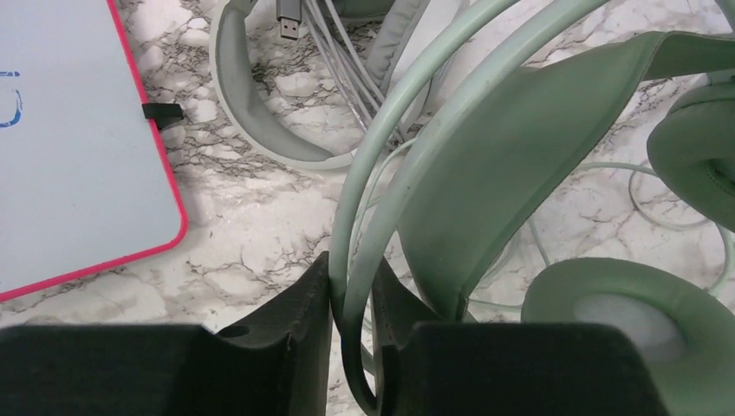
Question: Give the depth of the grey-white headset near <251, 130> relative to the camera.
A. 31.2 centimetres
B. 52.6 centimetres
Answer: A.

Question: Distance from the grey-white headset near <251, 130> to pixel <79, 180>?
A. 23.9 centimetres
B. 73.7 centimetres
C. 42.0 centimetres
D. 13.6 centimetres
Answer: D.

Question: what is distance of pixel <569, 100> to the camera
A. 13.3 centimetres
B. 9.5 centimetres
Answer: B.

Question: What's the length of the vector from pixel <569, 100> to pixel <592, 127>?
Answer: 1.0 centimetres.

